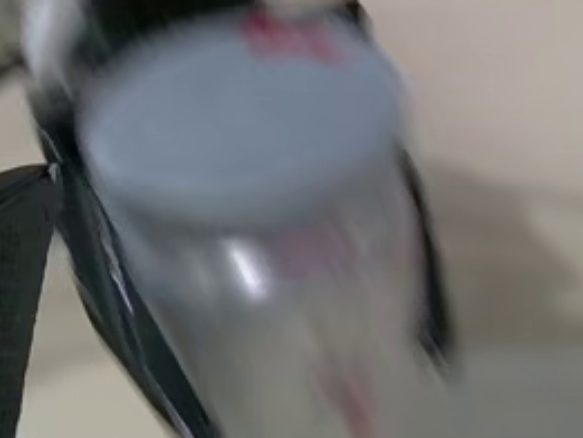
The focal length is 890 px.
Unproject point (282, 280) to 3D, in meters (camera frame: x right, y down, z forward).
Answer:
(-0.001, 0.007, 0.111)

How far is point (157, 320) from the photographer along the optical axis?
0.403ft

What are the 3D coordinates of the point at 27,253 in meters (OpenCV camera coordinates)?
(-0.027, 0.003, 0.092)

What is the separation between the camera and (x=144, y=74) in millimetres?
121

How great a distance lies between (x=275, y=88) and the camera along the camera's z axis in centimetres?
11.6

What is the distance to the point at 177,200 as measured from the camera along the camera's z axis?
106 millimetres

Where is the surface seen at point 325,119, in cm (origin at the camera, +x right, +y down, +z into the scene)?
(0.4, -1.3, 11.2)

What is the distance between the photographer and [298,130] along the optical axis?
0.363 ft

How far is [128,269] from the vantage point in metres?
0.123

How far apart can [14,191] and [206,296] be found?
0.099 ft

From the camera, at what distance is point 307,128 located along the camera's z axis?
0.364 ft

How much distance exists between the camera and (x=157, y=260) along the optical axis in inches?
4.48

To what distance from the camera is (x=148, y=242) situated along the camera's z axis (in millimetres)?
113
